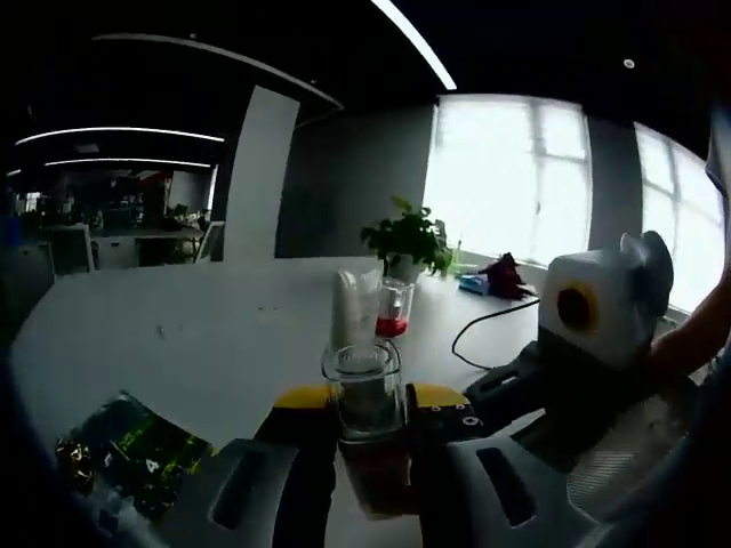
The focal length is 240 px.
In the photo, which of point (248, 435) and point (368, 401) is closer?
point (368, 401)

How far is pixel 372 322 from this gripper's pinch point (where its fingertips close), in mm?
77

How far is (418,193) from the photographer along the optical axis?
8.117ft

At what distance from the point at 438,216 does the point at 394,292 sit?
2377 millimetres

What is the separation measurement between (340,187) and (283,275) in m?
2.422

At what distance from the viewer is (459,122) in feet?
7.106

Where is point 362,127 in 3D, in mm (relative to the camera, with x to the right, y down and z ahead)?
(-116, -1950, 2803)

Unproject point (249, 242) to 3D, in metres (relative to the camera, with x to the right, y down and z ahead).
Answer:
(-1.426, -0.367, 2.572)

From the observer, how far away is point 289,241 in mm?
3543

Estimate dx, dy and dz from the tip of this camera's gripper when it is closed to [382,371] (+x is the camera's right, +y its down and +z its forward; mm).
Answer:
(7, -12, -35)

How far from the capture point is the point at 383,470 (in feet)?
0.278

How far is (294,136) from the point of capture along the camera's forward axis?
3542 millimetres

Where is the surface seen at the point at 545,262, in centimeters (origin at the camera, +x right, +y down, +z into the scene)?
(163.7, -11.2, 185.1)

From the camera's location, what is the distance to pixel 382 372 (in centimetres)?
8.9

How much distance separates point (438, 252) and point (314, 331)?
2.132ft

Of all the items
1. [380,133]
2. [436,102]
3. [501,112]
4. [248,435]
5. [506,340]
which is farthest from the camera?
[380,133]

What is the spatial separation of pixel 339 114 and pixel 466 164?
6.755 ft

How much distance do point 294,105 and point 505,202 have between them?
2.775m

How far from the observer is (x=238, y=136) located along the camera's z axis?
212.1cm

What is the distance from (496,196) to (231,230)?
280.6cm

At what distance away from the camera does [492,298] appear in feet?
3.149

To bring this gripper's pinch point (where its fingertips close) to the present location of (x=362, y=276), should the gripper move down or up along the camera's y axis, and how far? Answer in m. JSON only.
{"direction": "up", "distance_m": 0.048}

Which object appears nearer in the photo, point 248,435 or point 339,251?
point 248,435

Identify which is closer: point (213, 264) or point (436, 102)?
point (213, 264)

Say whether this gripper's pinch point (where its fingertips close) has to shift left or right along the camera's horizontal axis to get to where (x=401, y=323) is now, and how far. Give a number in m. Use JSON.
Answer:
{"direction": "right", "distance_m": 0.032}

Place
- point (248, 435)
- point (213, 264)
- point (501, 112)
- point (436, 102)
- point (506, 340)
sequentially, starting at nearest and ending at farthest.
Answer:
point (248, 435)
point (506, 340)
point (213, 264)
point (501, 112)
point (436, 102)

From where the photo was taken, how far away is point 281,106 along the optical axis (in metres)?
2.343
